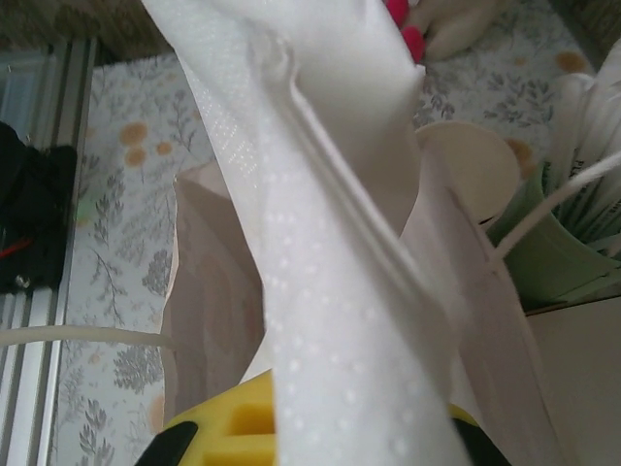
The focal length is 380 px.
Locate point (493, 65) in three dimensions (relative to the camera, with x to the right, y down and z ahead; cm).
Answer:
(25.2, -23.4, 52.5)

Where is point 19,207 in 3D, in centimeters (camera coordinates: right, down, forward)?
(-31.1, -2.7, 39.7)

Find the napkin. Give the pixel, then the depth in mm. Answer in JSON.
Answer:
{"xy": [330, 195], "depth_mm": 64}

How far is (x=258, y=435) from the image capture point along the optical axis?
5.9 cm

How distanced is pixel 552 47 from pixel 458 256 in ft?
1.762

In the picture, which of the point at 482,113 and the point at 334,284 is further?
the point at 482,113

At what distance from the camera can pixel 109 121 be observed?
528mm

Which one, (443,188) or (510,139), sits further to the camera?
(510,139)

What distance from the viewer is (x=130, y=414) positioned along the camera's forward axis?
0.369 m

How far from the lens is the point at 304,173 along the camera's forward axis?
65 millimetres

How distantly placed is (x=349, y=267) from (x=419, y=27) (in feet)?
1.715

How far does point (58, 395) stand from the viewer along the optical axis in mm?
380

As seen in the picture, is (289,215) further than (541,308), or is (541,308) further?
(541,308)

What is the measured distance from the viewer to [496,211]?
0.872ft

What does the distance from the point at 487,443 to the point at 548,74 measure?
597 millimetres

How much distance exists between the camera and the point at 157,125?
0.519 meters

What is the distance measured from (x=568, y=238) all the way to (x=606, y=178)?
0.179ft

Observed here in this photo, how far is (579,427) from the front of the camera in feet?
0.961
